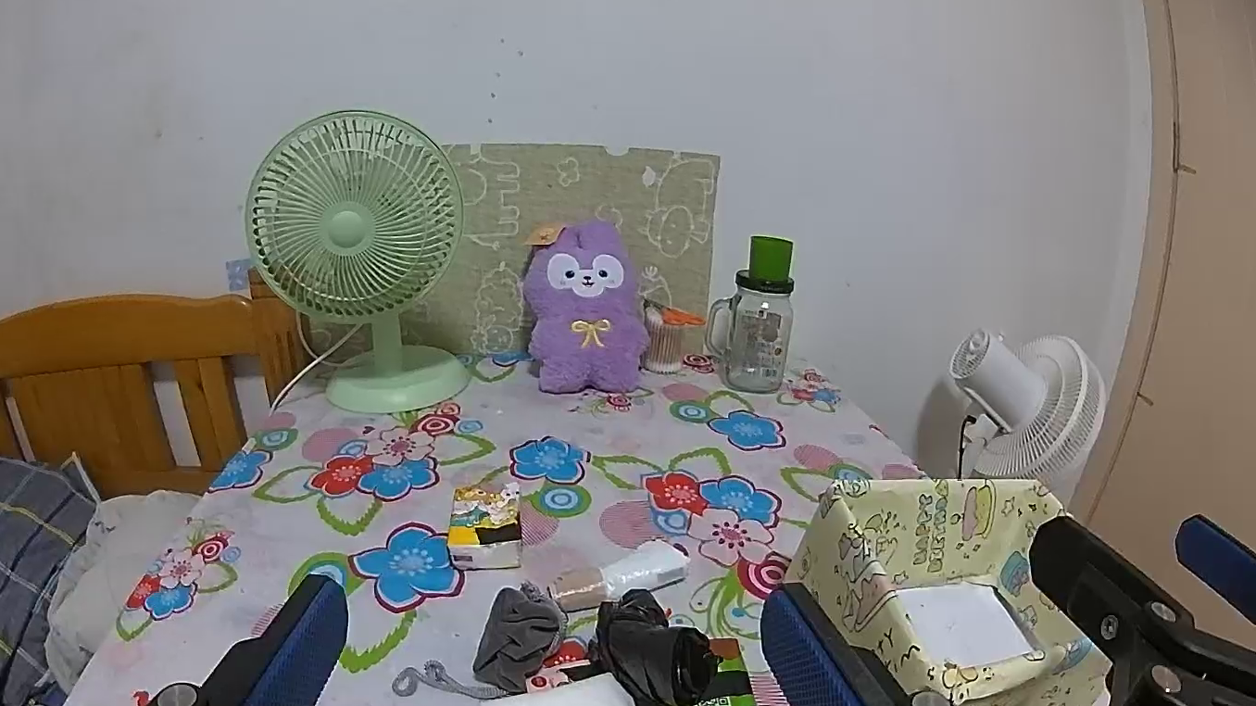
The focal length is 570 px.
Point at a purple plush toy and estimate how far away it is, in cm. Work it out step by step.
Location: (590, 335)
Edges: (536, 313), (642, 302)
Apparent size = √((642 - 536)² + (313 - 302)²) = 107 px
True size ≈ 12.8 cm
Distance = focal length · true size / apparent size = 570 · 12.8 / 107 = 68.2 cm
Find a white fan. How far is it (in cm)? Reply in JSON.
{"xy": [1043, 394], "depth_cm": 63.3}
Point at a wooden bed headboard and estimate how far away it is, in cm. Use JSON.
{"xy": [70, 360], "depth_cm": 69.2}
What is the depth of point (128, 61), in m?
0.53
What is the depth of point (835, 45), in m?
0.59
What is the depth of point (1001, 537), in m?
0.32
